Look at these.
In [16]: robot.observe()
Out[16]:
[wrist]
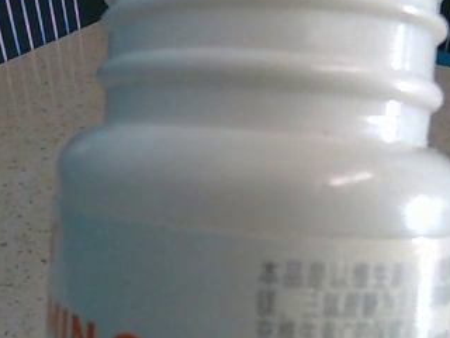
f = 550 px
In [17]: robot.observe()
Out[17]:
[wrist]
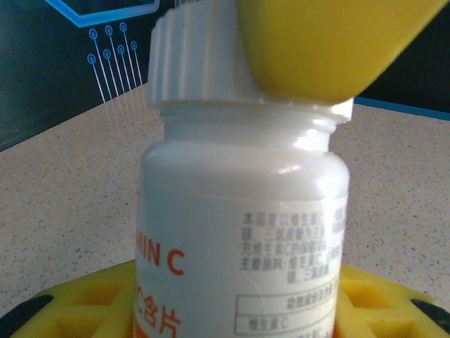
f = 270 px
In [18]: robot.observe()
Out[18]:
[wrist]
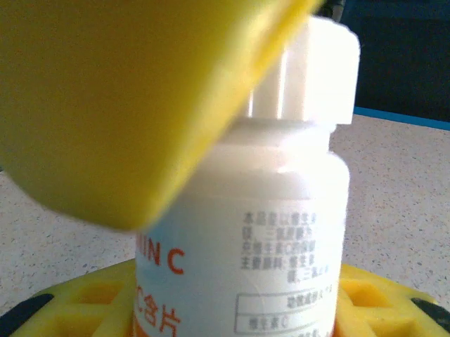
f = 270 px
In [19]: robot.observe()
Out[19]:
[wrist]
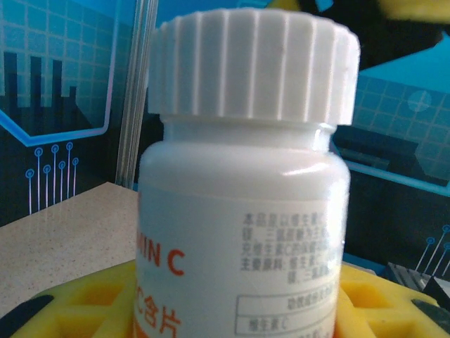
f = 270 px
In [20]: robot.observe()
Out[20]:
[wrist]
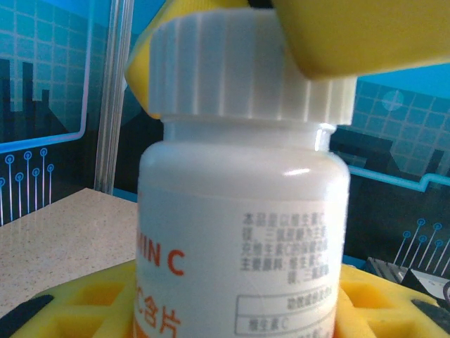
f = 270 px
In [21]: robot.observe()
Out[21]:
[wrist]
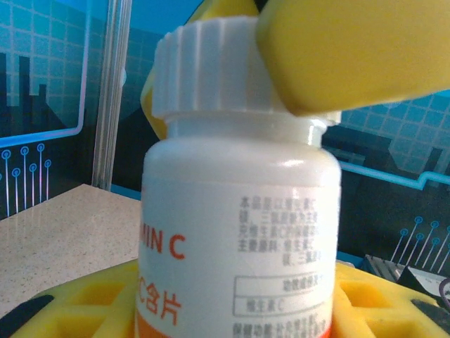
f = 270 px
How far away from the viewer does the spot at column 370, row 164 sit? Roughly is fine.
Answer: 63 cm
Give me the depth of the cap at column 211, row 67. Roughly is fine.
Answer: 5 cm
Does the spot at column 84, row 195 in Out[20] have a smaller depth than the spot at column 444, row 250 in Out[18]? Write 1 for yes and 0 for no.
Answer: 0
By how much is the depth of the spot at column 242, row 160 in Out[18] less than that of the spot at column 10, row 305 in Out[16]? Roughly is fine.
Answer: 25 cm
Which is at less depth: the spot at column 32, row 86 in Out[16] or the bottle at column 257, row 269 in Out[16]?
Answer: the bottle at column 257, row 269 in Out[16]
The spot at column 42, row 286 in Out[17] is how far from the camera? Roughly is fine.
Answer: 24 cm
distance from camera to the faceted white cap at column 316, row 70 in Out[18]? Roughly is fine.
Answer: 4 cm
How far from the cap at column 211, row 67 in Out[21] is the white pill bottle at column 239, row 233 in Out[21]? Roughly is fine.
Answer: 3 cm
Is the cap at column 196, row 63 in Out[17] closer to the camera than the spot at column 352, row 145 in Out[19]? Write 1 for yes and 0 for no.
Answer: 1
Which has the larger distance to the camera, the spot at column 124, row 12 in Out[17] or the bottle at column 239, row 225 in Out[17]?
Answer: the spot at column 124, row 12 in Out[17]
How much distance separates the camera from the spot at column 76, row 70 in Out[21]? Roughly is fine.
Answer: 59 cm
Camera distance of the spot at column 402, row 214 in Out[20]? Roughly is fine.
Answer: 64 cm
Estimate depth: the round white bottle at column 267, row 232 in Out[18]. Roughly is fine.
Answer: 4 cm
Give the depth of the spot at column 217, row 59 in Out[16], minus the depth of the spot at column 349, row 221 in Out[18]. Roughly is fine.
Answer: -27 cm
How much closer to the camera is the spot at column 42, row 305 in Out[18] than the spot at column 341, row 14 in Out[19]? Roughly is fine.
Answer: 10 cm
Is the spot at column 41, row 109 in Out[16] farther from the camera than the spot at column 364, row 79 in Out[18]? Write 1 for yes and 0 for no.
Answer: 0
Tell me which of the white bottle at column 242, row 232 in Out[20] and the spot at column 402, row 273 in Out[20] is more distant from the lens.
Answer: the spot at column 402, row 273 in Out[20]
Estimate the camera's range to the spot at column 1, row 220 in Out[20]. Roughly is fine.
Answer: 50 cm
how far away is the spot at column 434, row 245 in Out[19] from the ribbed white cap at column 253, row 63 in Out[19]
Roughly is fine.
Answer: 78 cm
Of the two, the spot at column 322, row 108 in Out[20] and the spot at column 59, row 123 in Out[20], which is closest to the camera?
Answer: the spot at column 322, row 108 in Out[20]
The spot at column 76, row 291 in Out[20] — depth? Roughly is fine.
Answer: 6 cm
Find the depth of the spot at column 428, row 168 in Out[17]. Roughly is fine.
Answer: 38 cm
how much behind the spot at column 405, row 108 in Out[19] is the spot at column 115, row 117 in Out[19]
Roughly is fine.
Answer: 12 cm
